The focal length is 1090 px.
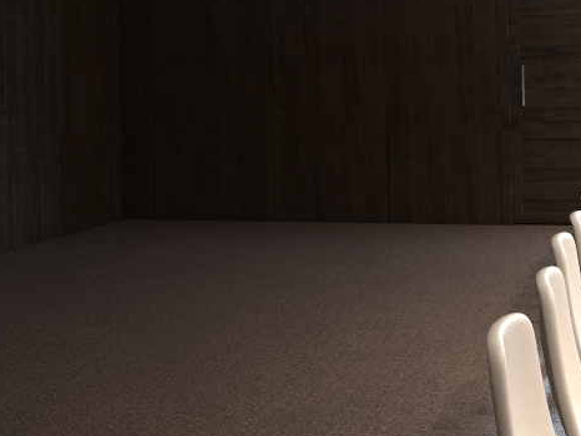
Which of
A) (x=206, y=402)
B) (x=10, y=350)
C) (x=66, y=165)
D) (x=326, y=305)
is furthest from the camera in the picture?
(x=66, y=165)

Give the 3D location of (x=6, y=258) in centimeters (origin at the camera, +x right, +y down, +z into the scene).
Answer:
(-227, 30, 912)

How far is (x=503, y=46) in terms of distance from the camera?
987 cm

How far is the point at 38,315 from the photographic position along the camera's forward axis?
690 cm

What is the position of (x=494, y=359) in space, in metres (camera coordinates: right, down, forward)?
(0.39, 0.27, 2.13)

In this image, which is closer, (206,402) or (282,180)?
(206,402)

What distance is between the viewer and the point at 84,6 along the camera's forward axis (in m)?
10.5

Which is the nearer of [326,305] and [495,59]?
[326,305]

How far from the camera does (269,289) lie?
293 inches

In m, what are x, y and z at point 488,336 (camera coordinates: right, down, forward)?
(0.39, 0.23, 2.20)

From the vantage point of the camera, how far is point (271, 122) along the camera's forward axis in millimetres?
10724

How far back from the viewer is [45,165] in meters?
9.99

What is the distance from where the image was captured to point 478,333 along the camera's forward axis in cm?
603

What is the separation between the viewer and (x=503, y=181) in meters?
10.0

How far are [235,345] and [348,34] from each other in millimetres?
5073

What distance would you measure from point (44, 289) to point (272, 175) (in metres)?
3.52

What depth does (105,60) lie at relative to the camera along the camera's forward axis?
10.9m

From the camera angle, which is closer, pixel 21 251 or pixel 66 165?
pixel 21 251

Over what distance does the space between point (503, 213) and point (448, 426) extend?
5.79m

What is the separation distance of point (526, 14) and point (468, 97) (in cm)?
94

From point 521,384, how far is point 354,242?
697 centimetres

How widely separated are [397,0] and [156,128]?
280 cm

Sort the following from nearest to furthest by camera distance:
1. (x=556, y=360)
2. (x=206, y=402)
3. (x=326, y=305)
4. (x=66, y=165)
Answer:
1. (x=556, y=360)
2. (x=206, y=402)
3. (x=326, y=305)
4. (x=66, y=165)
